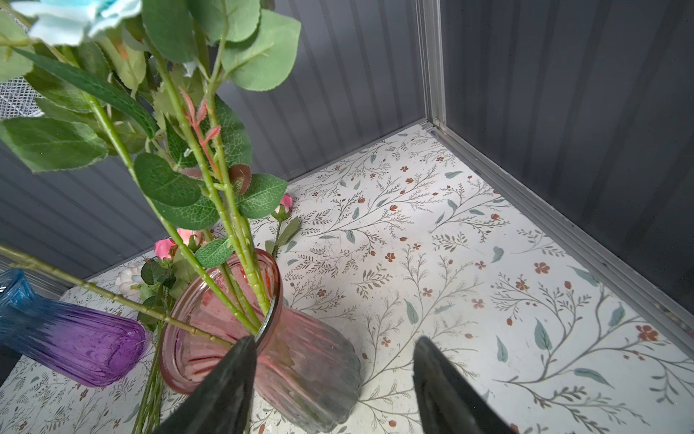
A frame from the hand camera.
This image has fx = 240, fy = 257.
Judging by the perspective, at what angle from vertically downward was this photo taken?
46 degrees.
